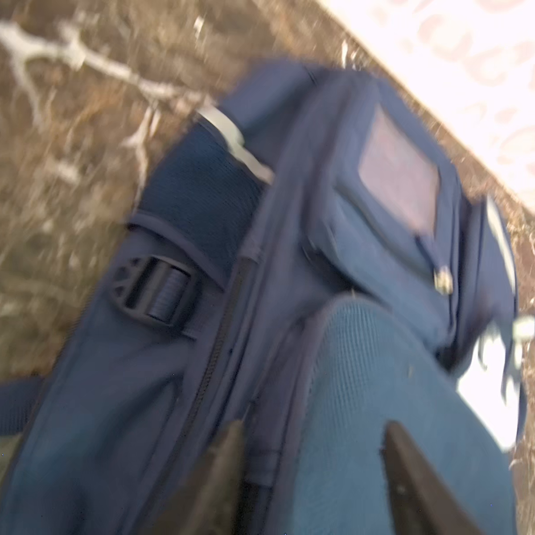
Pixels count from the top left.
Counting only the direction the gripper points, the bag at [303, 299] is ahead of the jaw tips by 2.8 in.
